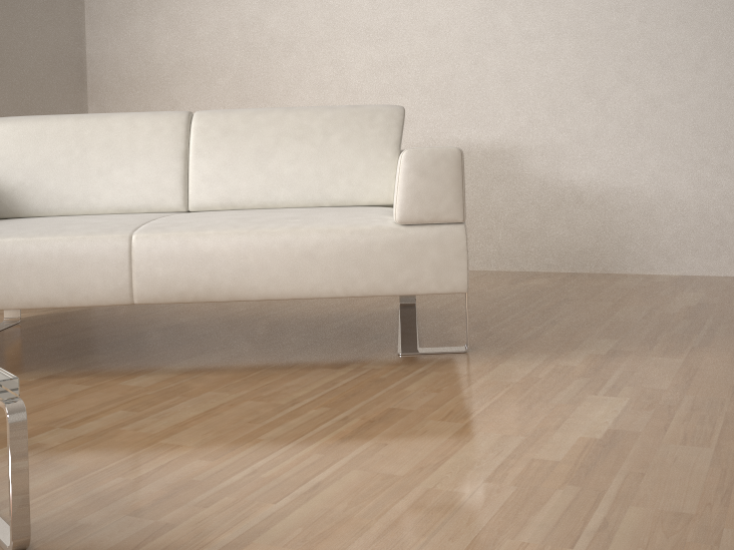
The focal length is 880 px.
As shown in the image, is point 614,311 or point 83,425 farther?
point 614,311

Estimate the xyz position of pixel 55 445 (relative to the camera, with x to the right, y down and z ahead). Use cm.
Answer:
(-62, 33, 187)

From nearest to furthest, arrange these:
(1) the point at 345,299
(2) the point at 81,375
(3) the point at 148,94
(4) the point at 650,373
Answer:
(4) the point at 650,373, (2) the point at 81,375, (1) the point at 345,299, (3) the point at 148,94

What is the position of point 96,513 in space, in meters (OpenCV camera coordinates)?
(-0.43, 0.38, 1.51)

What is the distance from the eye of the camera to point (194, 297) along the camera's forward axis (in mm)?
2371

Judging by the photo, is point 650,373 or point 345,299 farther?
point 345,299

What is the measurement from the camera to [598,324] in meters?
2.81

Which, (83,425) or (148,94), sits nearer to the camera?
(83,425)

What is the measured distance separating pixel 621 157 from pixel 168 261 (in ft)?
7.37

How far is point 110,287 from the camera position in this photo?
237cm

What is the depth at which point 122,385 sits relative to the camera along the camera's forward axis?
2.33 metres

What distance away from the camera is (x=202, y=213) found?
8.90ft

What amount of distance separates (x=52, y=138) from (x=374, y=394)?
61.4 inches

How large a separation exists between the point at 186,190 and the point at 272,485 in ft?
5.15

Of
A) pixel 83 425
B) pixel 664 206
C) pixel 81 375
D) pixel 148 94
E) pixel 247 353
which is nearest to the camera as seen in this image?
pixel 83 425

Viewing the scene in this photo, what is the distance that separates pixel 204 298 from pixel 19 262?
49 cm

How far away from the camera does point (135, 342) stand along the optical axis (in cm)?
287

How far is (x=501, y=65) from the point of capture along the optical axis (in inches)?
158

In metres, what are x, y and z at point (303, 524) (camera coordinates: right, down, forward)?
(-0.09, 0.38, 1.42)

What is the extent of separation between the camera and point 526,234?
160 inches

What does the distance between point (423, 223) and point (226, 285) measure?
21.4 inches

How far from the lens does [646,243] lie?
382 centimetres

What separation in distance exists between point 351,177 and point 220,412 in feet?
3.64
